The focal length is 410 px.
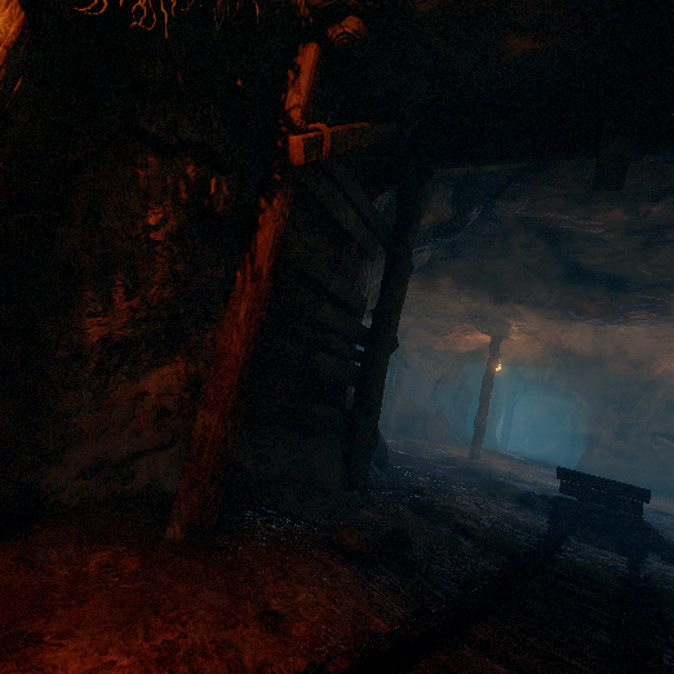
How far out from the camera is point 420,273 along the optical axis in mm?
11417

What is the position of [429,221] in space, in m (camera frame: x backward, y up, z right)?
(-7.16, 1.95, 1.53)

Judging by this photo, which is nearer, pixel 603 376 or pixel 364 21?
pixel 364 21

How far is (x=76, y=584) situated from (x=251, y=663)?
40.3 inches

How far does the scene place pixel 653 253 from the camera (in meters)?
7.99

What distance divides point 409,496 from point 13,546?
4.36m

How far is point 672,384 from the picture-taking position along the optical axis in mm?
18859

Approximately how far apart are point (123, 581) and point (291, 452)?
7.83 ft

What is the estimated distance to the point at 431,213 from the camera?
6995 millimetres

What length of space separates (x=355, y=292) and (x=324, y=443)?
1.73 metres

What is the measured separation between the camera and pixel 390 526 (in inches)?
163

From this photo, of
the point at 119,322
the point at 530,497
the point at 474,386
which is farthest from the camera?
the point at 474,386

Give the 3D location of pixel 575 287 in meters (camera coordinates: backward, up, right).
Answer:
(-10.04, 1.15, 5.49)

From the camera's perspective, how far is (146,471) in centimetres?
335

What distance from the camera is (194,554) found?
7.84ft

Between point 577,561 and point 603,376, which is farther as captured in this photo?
point 603,376

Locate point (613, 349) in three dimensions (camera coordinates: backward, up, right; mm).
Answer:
(-16582, -488, 10519)

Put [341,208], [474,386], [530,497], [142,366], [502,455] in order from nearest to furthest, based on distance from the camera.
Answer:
1. [142,366]
2. [341,208]
3. [530,497]
4. [502,455]
5. [474,386]

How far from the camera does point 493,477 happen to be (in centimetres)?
1044

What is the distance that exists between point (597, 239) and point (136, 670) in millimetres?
9111

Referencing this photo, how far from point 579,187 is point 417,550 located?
560cm

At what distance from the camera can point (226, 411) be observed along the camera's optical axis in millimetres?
2737

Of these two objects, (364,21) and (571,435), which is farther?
(571,435)
